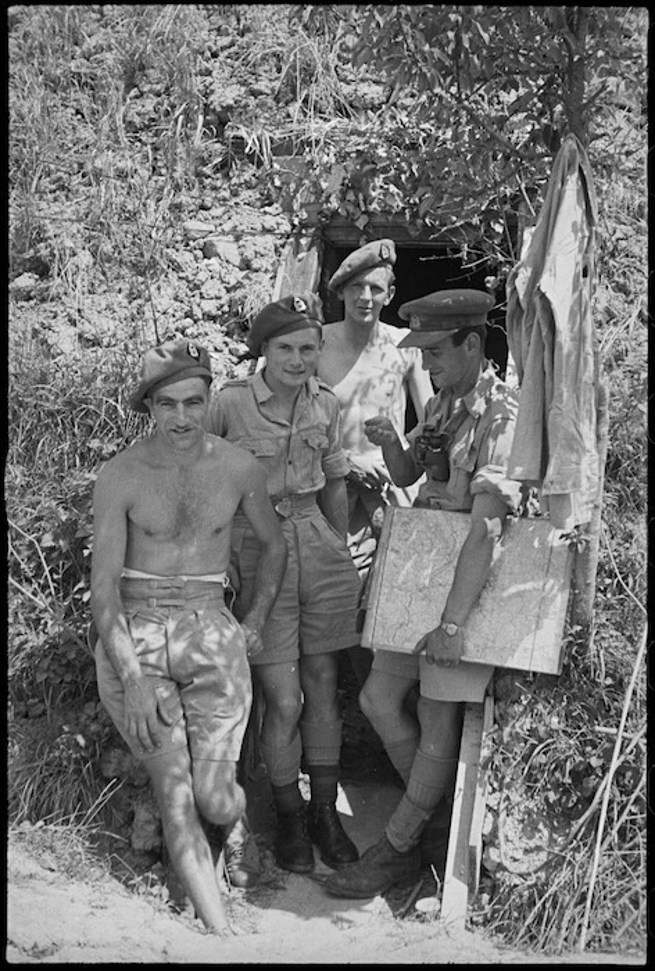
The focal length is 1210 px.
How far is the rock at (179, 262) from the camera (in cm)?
746.1
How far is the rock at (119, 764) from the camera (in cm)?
556.6
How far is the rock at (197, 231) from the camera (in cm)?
755.1
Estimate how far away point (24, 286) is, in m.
7.484
